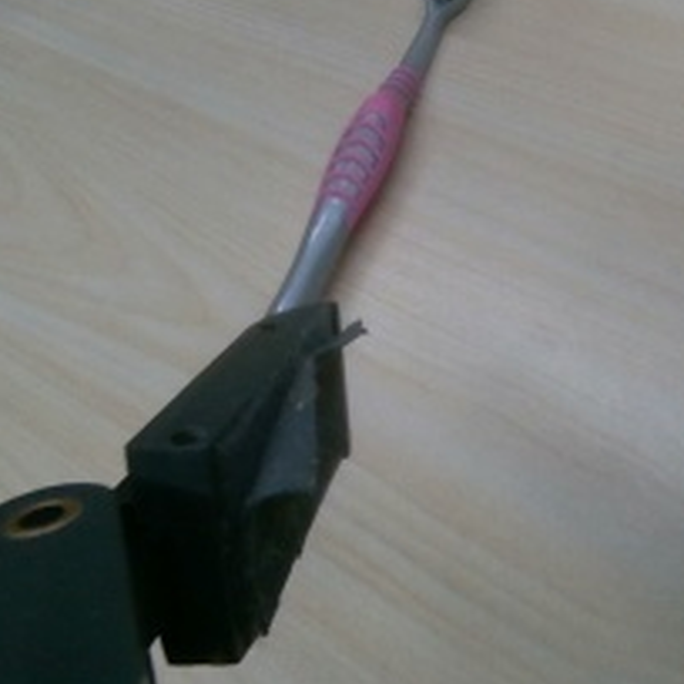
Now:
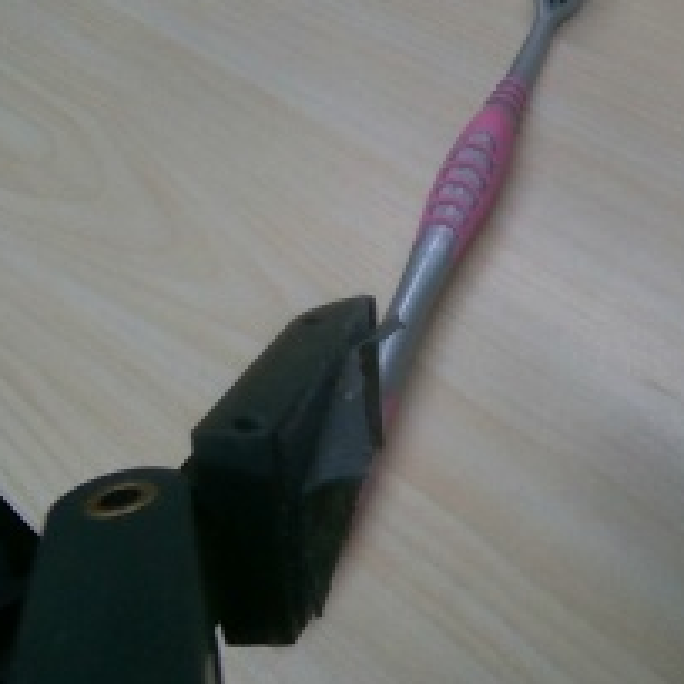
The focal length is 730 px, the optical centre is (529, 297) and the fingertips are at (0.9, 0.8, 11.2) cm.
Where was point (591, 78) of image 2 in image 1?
[482, 65]
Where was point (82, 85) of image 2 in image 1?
[0, 111]
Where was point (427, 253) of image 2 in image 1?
[320, 223]
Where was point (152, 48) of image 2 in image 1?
[69, 73]
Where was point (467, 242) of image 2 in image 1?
[361, 213]
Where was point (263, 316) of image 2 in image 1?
[176, 303]
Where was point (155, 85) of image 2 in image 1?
[72, 105]
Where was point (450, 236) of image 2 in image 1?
[344, 208]
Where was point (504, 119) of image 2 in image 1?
[395, 102]
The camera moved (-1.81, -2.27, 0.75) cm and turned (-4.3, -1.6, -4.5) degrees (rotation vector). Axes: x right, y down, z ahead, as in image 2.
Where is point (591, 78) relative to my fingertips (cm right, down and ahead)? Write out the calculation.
Same point in image 1: (482, 65)
Lens distortion: small
Corrected for the turn = (482, 65) rotated by (4.3, 1.6, 4.5) degrees = (522, 1)
Parallax in y = 1 - 78 = -77 px
Pixels from centre = 1 - 297 = -296 px
Depth = (focal length * move down - pixels from centre * move ahead) / parallax = (730 * (-2.27) - (-296) * 0.75) / (-77) = (-1657.1 - (-222)) / (-77) = -1435.1 / (-77) = 18.6 cm
Right of the camera = (x - centre x) * depth / focal length = (591 - 529) * 18.6 / 730 = 1.6 cm
Down from the camera = (y - centre y) * depth / focal length = (78 - 297) * 18.6 / 730 = -5.6 cm
Offset = (right, down, depth) - fingertips = (1.6, -5.6, 18.6) - (0.9, 0.8, 11.2) = (0.7, -6.4, 7.4) cm
Between the fingers? no
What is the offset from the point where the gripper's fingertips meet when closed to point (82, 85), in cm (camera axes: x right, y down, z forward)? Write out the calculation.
Same point in image 1: (0, 111)
Lens distortion: small
Corrected for the turn = (0, 111) rotated by (4.3, 1.6, 4.5) degrees = (36, 15)
Parallax in y = 15 - 85 = -70 px
Pixels from centre = 15 - 297 = -282 px
Depth = (focal length * move down - pixels from centre * move ahead) / parallax = (730 * (-2.27) - (-282) * 0.75) / (-70) = (-1657.1 - (-211.5)) / (-70) = -1445.6 / (-70) = 20.7 cm
Right of the camera ≈ -12.8 cm
Down from the camera ≈ -6.1 cm
Offset = (right, down, depth) - fingertips = (-12.8, -6.1, 20.7) - (0.9, 0.8, 11.2) = (-13.7, -6.9, 9.5) cm
Between the fingers? no
